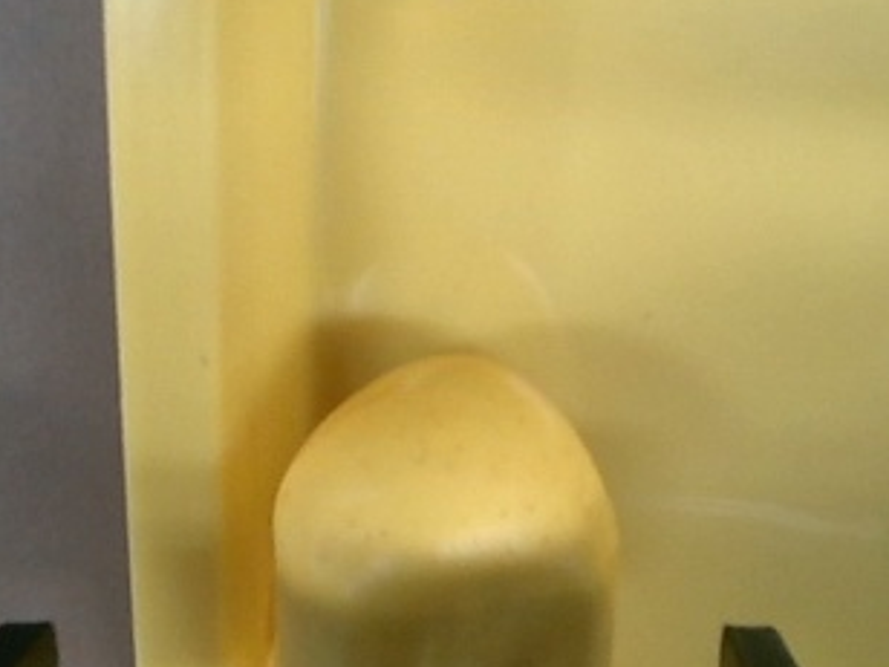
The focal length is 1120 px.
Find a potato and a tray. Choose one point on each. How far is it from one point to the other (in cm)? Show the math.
Potato: at (440, 636), depth ≈ 15.6 cm
Tray: at (220, 7), depth ≈ 15.9 cm
Offset across the image ≈ 9.4 cm
Depth offset = 15.9 - 15.6 = 0.3 cm
Straight-line distance = sqrt(offset across the image^2 + depth offset^2) = sqrt(9.4^2 + 0.3^2) = 9.4 cm
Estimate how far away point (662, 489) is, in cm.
18.8
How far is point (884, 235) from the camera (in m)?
0.17
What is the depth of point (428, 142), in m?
0.17
